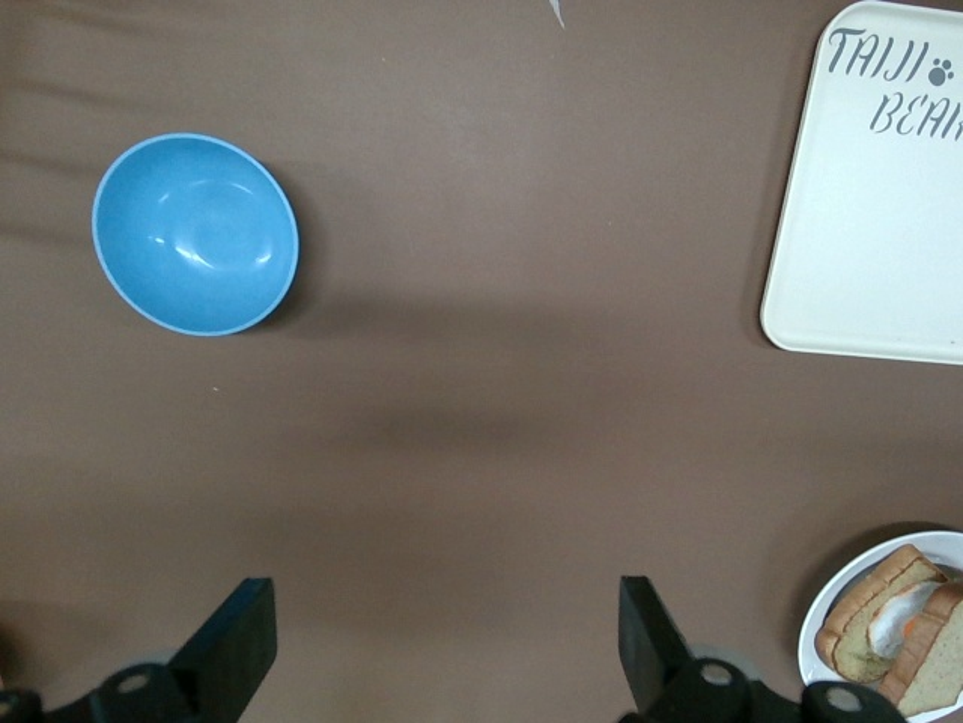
Query: Would you mind estimating how wide the blue bowl is? In mm, please.
Result: about 131 millimeters
